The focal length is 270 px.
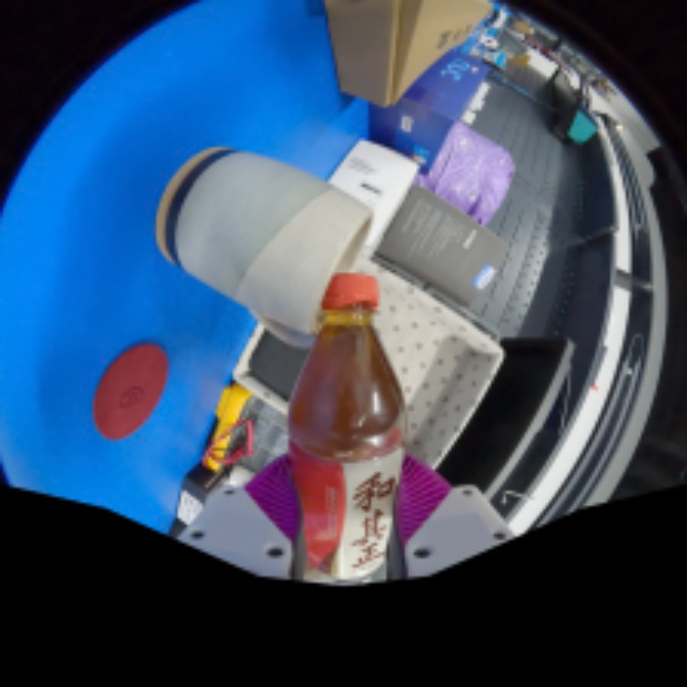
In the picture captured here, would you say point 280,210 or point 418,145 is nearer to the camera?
point 280,210

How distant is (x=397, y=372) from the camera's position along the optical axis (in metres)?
0.443

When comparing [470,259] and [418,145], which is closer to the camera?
[418,145]

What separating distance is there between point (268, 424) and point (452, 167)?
0.575m

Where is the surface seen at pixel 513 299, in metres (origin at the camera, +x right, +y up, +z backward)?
(0.460, 0.117, -0.620)

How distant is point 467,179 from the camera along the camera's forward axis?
0.369m

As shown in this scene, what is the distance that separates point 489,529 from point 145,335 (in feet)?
0.704

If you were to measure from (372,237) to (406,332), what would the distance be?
186mm

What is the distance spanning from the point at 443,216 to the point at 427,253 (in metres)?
0.067

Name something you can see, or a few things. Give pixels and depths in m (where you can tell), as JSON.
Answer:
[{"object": "blue table", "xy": [93, 216]}, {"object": "white box", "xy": [430, 363], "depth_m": 0.443}, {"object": "red round lid", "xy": [130, 391], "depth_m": 0.146}, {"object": "white paper cup", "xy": [253, 216], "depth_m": 0.095}, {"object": "purple packet", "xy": [470, 170], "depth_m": 0.361}, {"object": "cardboard box", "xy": [400, 38]}]

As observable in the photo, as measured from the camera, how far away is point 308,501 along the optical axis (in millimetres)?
105

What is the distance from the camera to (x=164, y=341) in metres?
0.174

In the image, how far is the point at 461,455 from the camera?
475 mm

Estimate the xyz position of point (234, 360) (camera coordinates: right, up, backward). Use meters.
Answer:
(-0.159, -0.026, -0.363)

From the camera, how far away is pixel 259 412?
1.517ft

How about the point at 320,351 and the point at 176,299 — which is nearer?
the point at 320,351

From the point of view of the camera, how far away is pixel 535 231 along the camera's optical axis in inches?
24.05

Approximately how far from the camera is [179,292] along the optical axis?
0.541 ft
